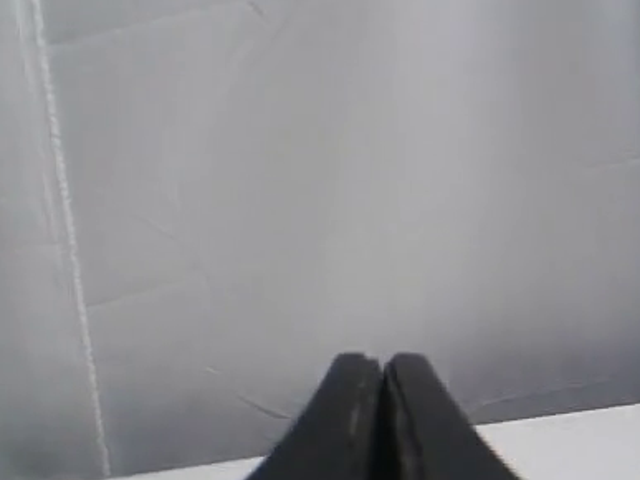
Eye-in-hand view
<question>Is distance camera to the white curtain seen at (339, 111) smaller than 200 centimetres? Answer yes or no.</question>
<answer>Yes.</answer>
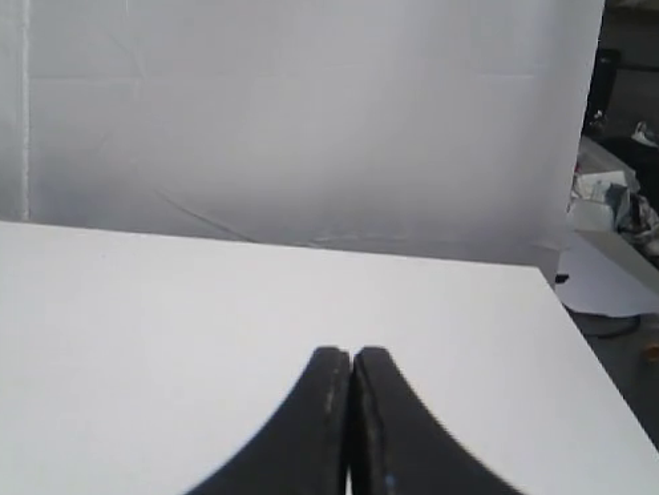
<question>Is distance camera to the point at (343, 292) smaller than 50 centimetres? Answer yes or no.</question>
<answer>No.</answer>
